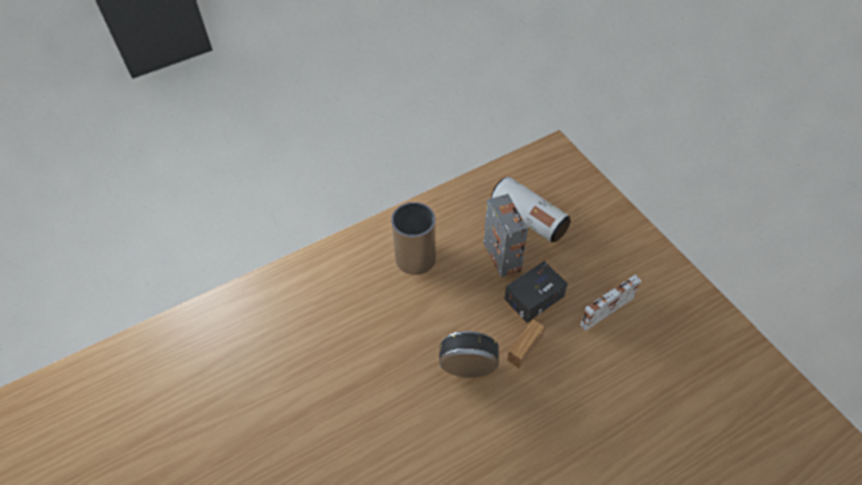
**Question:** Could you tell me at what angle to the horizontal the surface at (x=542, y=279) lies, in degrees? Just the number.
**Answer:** 0

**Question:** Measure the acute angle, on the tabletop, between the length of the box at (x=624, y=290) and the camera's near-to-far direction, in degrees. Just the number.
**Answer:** 57

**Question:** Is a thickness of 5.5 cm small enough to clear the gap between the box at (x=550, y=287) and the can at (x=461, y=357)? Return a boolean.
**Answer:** true

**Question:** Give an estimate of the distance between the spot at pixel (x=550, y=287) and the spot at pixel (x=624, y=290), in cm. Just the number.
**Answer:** 10.9

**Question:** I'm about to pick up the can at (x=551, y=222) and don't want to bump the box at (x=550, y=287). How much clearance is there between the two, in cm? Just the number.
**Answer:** 5.4

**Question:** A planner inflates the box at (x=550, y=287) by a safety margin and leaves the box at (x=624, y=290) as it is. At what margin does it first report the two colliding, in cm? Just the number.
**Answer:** 5.2

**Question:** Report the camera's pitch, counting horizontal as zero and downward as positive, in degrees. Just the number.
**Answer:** 54

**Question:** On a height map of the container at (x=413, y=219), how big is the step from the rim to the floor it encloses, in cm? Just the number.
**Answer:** 10.0

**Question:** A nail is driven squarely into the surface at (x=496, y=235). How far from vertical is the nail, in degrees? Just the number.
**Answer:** 90

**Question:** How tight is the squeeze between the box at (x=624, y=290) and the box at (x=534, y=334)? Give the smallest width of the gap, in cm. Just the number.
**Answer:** 6.3

